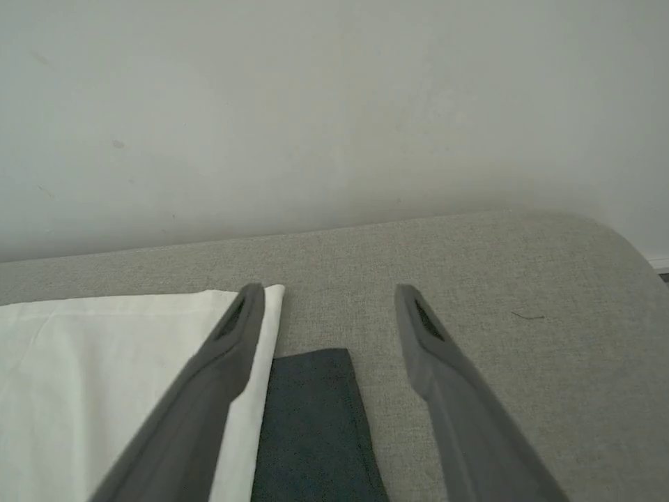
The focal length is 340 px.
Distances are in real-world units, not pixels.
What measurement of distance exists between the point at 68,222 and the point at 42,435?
11.88 inches

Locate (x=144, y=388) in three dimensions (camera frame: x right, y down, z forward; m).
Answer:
(-0.131, 0.095, 0.232)

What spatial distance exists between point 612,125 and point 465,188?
0.146m

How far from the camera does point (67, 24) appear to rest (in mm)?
237

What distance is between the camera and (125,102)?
292mm

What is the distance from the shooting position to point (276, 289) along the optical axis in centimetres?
27.1

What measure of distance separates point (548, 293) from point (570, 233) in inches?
3.29

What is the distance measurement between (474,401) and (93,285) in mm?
344

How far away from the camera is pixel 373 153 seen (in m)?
0.349

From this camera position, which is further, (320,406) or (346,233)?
(346,233)

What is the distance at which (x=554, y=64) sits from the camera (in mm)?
273

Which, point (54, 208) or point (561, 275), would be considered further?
point (54, 208)

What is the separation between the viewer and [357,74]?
27.9 centimetres

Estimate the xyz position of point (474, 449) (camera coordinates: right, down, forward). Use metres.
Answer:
(0.025, 0.036, 0.061)

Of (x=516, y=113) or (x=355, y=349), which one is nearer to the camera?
(x=355, y=349)

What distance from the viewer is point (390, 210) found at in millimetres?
425

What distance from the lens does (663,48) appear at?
26.0cm

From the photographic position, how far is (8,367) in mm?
253

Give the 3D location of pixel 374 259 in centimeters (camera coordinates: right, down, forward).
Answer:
(3.3, 0.8, 29.3)

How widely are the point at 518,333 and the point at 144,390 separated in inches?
10.28

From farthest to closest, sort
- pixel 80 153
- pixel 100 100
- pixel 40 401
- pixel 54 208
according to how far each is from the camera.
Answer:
pixel 54 208 → pixel 80 153 → pixel 100 100 → pixel 40 401

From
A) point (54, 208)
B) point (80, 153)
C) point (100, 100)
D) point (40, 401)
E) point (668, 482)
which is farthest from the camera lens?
point (54, 208)

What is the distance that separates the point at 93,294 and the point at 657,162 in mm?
584
